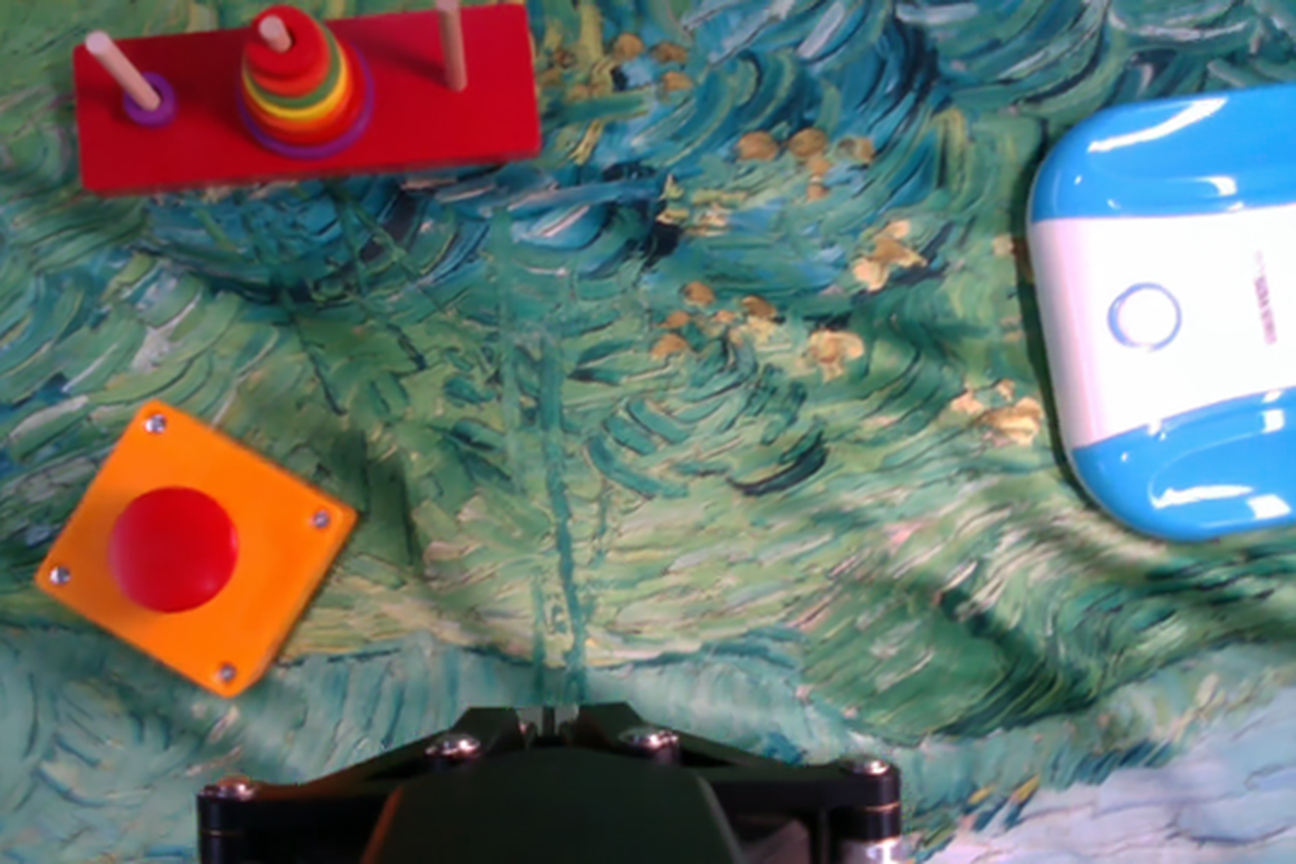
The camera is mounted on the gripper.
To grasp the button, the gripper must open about 3 cm.
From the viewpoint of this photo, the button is 42 cm away.
